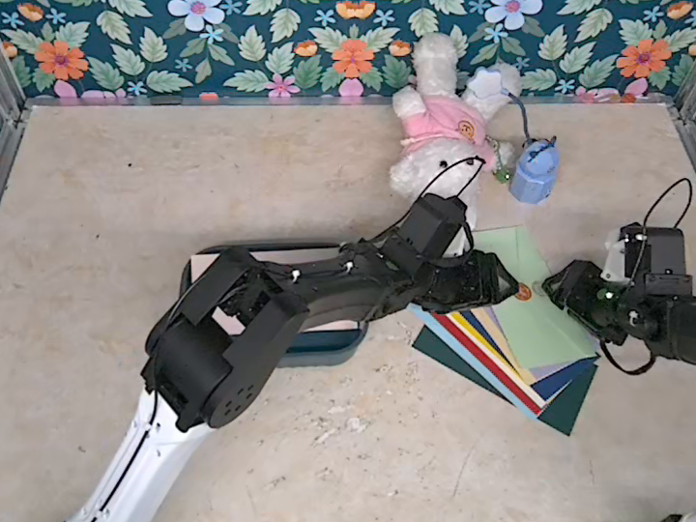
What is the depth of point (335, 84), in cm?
124.4
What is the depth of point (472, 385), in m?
0.916
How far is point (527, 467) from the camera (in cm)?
85.0
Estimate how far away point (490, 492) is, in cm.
83.0
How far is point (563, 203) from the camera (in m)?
1.099
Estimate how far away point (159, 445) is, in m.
0.598
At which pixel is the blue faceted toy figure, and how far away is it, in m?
(538, 160), 1.032 m
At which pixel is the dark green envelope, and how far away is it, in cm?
(563, 417), 88.7 cm
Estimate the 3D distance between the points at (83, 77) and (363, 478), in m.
0.796
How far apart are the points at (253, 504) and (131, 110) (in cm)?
70.0
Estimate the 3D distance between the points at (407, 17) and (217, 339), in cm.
70.2
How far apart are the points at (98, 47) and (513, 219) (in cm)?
72.3
